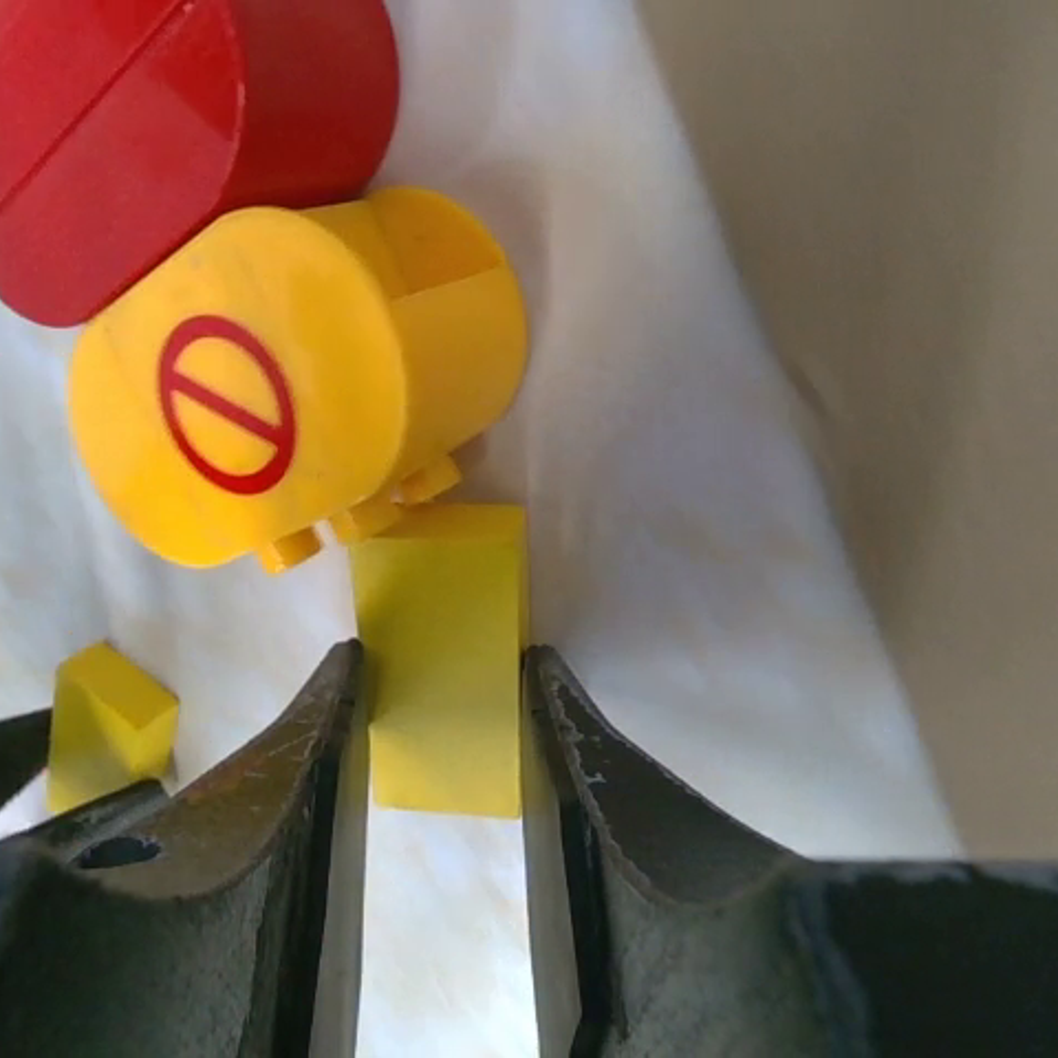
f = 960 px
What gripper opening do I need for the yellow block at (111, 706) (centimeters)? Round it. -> 3
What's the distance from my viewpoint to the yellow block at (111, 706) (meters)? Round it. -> 0.20
